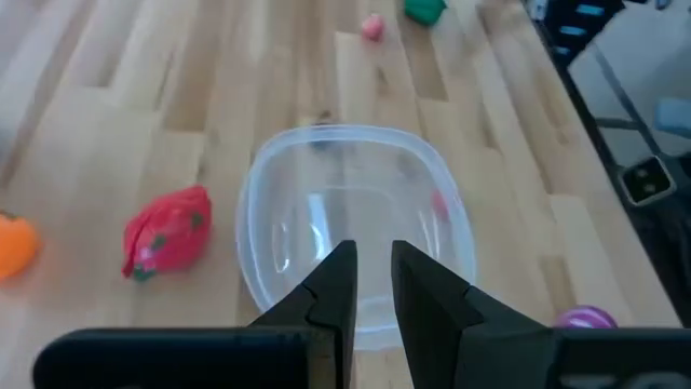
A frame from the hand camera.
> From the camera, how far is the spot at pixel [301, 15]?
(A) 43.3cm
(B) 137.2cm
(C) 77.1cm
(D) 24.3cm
A
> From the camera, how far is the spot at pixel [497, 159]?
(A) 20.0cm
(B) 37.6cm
B
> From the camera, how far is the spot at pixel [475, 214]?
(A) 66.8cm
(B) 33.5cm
B
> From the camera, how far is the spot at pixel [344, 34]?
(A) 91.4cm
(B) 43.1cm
B
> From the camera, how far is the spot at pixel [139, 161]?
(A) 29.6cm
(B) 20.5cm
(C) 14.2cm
A
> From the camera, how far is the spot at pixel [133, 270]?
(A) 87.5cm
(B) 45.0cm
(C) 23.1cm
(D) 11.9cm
C
